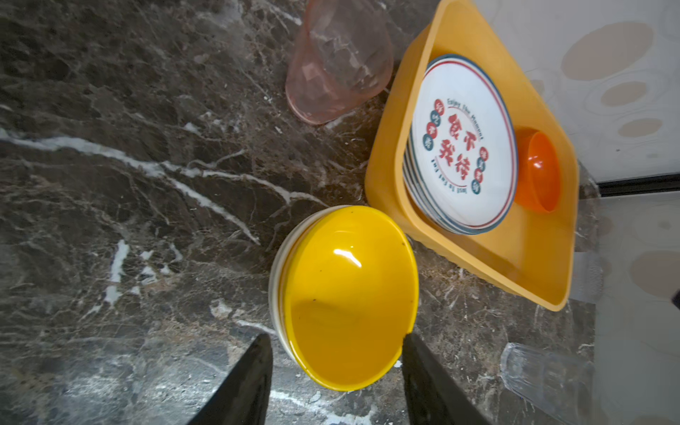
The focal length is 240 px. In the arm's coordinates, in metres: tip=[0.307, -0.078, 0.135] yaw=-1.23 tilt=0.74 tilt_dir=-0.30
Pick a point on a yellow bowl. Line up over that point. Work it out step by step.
Yellow bowl: pixel (350, 294)
Where the gripper would land: (295, 318)
Error right in the picture: about 0.064 m
Error up in the picture: about -0.002 m
Picture right, in the arm's axes = (cos(yaw), sin(yaw)) = (cos(-1.23), sin(-1.23)) = (0.334, -0.942)
Picture up, in the arm's axes = (-sin(yaw), cos(yaw)) = (0.942, 0.334)
Move = error right * picture right + error up * picture up = 0.064 * (0.334, -0.942) + (-0.002) * (0.942, 0.334) = (0.019, -0.061) m
Goal = tip + move = (0.307, -0.078) + (0.019, -0.061) = (0.326, -0.139) m
Length of the move = sqrt(0.019^2 + (-0.061)^2) = 0.064 m
Lined up to begin with (within 0.02 m)? 0.064 >= 0.02, so no
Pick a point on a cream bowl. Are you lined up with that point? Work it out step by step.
Cream bowl: pixel (280, 265)
Where the gripper would land: (295, 318)
Error right in the picture: about -0.004 m
Error up in the picture: about 0.026 m
Picture right, in the arm's axes = (cos(yaw), sin(yaw)) = (cos(-1.23), sin(-1.23)) = (0.334, -0.942)
Picture up, in the arm's axes = (-sin(yaw), cos(yaw)) = (0.942, 0.334)
Move = error right * picture right + error up * picture up = -0.004 * (0.334, -0.942) + 0.026 * (0.942, 0.334) = (0.023, 0.012) m
Goal = tip + move = (0.307, -0.078) + (0.023, 0.012) = (0.330, -0.066) m
Length of the move = sqrt(0.023^2 + 0.012^2) = 0.026 m
Lined up (within 0.02 m)? 0.026 >= 0.02, so no
